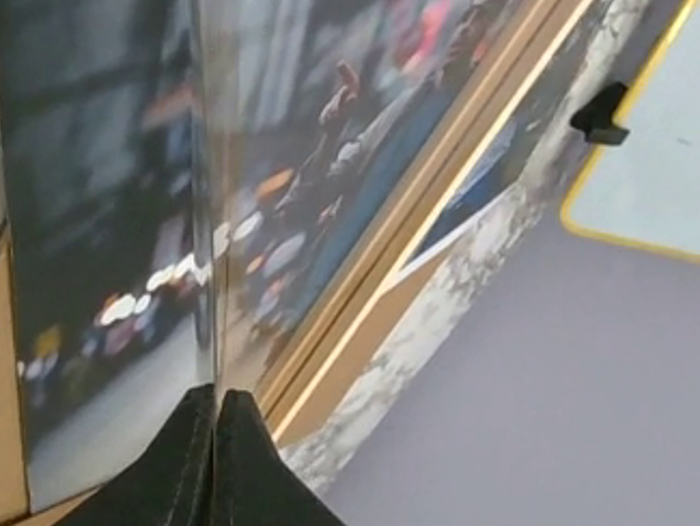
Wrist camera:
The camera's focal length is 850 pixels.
Depth reading at the spot at pixel (492, 7)?
0.347 m

Is the spot at pixel (164, 384) located more distant from the camera compared to the spot at pixel (649, 169)?
no

Which is at a greater distance from the camera, the spot at pixel (451, 31) or the spot at pixel (46, 423)?
the spot at pixel (451, 31)

